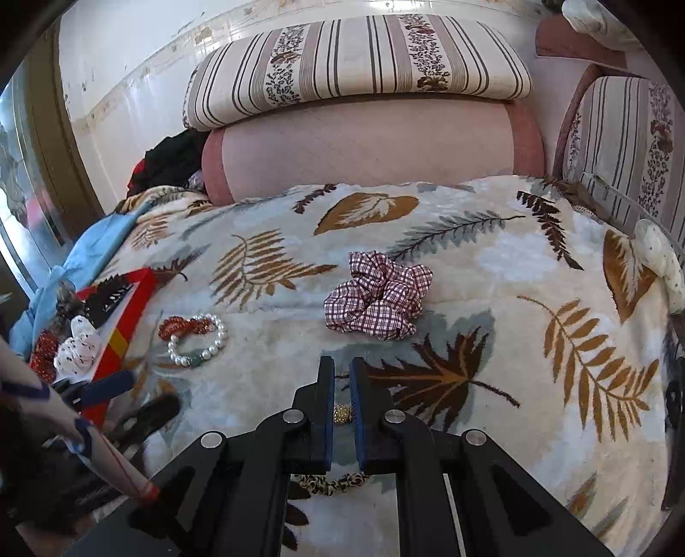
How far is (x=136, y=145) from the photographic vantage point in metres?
0.720

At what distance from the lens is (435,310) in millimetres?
222

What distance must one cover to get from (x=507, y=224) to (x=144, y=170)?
1.009 metres

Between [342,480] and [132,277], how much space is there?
0.397 meters

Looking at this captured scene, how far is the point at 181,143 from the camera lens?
0.597 m

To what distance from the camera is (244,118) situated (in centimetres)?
45.6

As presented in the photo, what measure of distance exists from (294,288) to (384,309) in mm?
103

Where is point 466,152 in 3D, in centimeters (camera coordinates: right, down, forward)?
(25.0, -27.8, 41.2)

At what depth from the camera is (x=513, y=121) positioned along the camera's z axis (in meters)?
0.360

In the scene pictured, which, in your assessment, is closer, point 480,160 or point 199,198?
point 480,160

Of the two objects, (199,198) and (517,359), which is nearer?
(517,359)

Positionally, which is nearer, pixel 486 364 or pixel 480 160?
pixel 486 364

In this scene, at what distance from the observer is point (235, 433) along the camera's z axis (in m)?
0.165

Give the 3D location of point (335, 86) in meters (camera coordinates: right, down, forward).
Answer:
(-0.004, -0.369, 0.356)

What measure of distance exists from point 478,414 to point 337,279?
0.183 metres

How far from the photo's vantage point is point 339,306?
8.26 inches

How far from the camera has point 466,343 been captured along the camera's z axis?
7.56 inches

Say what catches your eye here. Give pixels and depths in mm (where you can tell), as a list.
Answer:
- cream scrunchie (659,262)
- pearl bracelet (206,343)
- checked scrunchie (377,296): 217 mm
